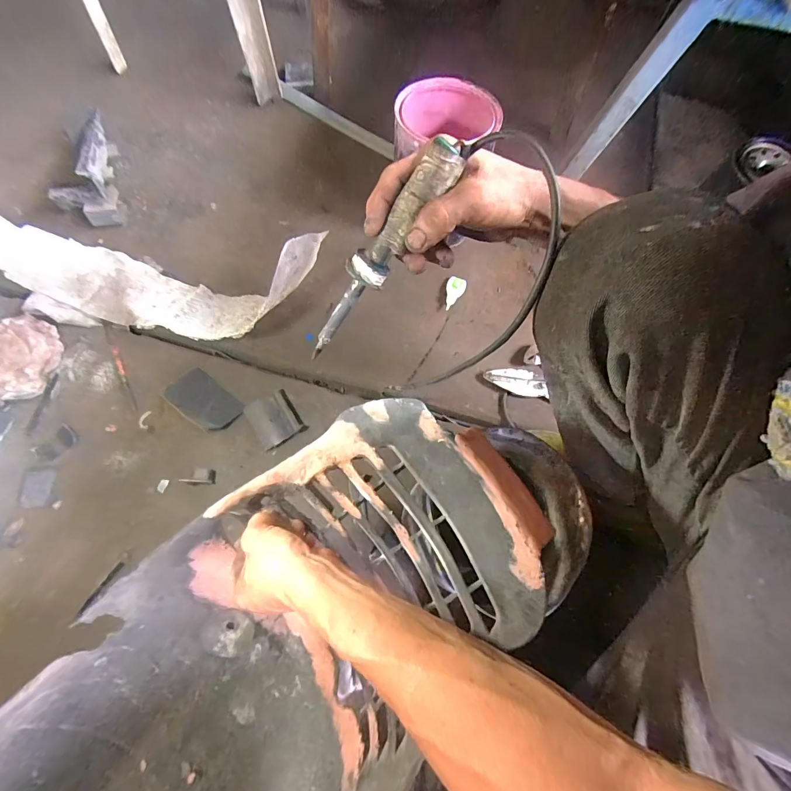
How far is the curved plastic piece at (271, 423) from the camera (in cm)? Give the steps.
Opposite edges: (257, 399), (284, 443)
Physical size across the line of sight ≈ 7.9 cm
Size in pixels = √((284 − 257)² + (443 − 399)²) = 52 px
Focal length ≈ 380 px
Distance = focal length × physical size / size in pixels = 380 × 7.9 / 52 = 57.7 cm
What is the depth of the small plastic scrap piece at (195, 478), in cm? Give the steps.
Opposite edges: (178, 480), (215, 480)
Physical size across the line of sight ≈ 5.4 cm
Size in pixels = 215 − 178 = 37 px
Distance = focal length × physical size / size in pixels = 380 × 5.4 / 37 = 55.5 cm
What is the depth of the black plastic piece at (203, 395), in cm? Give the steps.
Opposite edges: (177, 379), (230, 424)
Physical size across the line of sight ≈ 11.0 cm
Size in pixels = √((230 − 177)² + (424 − 379)²) = 70 px
Distance = focal length × physical size / size in pixels = 380 × 11.0 / 70 = 59.7 cm
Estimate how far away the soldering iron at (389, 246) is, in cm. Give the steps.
Opposite edges: (461, 143), (313, 358)
Physical size across the line of sight ≈ 20.9 cm
Size in pixels = √((461 − 313)² + (358 − 143)²) = 261 px
Distance = focal length × physical size / size in pixels = 380 × 20.9 / 261 = 30.4 cm
